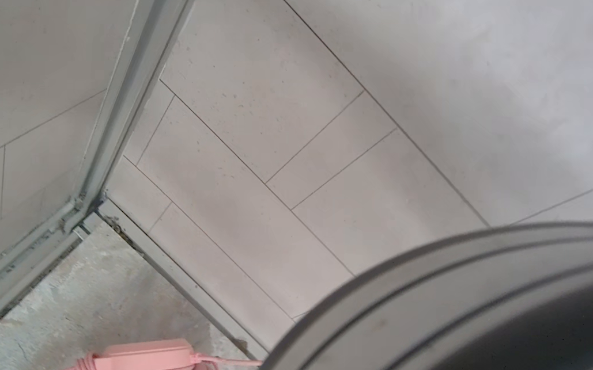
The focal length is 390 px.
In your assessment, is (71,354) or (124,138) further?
(124,138)

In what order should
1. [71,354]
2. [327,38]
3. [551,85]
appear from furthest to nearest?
1. [71,354]
2. [327,38]
3. [551,85]

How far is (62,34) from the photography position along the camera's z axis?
0.838 feet

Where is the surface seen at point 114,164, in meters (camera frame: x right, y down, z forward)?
(-0.231, -0.024, 0.459)

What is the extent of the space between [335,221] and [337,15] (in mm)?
174

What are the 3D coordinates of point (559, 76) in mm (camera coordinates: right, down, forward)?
(152, -57, 284)

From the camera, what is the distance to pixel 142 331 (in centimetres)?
42.3

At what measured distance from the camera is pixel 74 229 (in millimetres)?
444

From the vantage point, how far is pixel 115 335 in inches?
15.77

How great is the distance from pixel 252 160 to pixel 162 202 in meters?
0.153

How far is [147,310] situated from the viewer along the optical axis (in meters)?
0.440

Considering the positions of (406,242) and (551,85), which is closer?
(551,85)

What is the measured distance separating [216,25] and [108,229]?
0.276 meters

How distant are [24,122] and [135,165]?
0.180 metres

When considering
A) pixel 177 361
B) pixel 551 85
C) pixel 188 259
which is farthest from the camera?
pixel 188 259

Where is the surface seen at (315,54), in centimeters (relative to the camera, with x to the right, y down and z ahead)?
(1.0, -9.1, 32.2)

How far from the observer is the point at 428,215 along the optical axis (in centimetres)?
36.0

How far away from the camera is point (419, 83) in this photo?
310 millimetres

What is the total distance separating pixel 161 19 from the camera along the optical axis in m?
0.320

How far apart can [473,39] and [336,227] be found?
7.16 inches

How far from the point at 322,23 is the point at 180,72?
0.142 m

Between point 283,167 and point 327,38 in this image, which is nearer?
point 327,38

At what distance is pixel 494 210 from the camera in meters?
0.340
